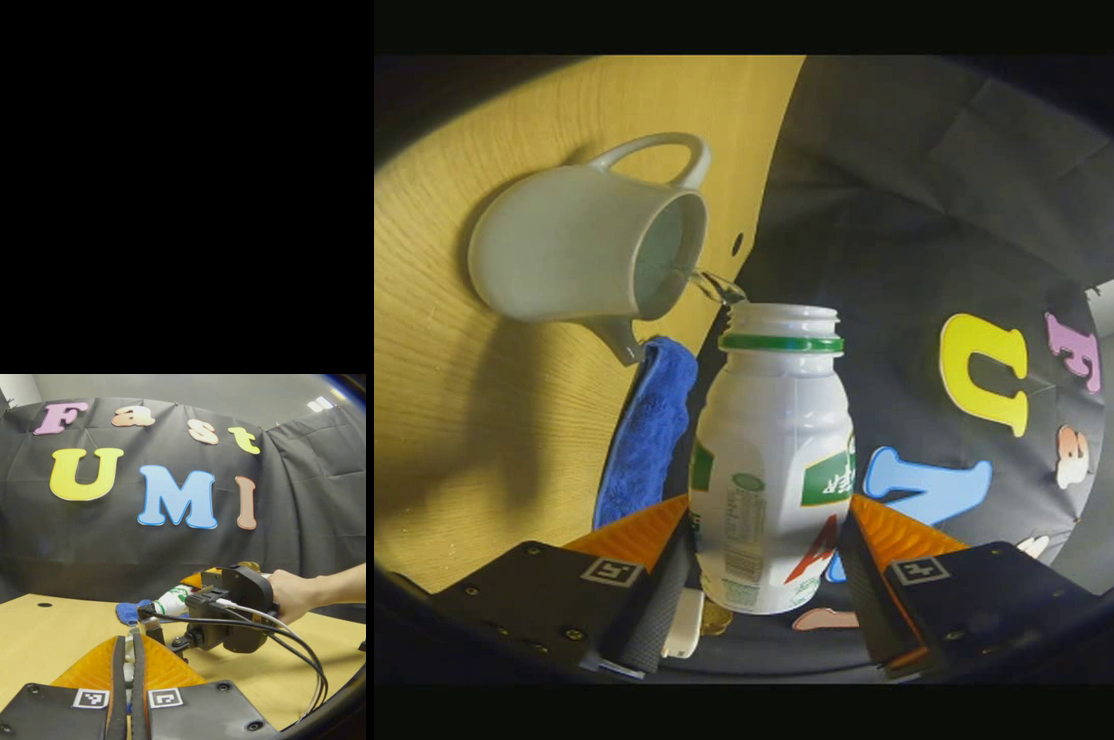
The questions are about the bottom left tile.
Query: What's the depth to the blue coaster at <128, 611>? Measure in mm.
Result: Roughly 608mm.
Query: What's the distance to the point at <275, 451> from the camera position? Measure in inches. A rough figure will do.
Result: Roughly 44in.
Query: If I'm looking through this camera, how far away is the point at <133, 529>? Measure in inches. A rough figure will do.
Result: Roughly 31in.
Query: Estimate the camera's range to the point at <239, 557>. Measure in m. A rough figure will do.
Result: Roughly 0.98m.
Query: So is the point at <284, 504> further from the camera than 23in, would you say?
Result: Yes.
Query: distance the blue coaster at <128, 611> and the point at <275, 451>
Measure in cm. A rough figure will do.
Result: Roughly 148cm.
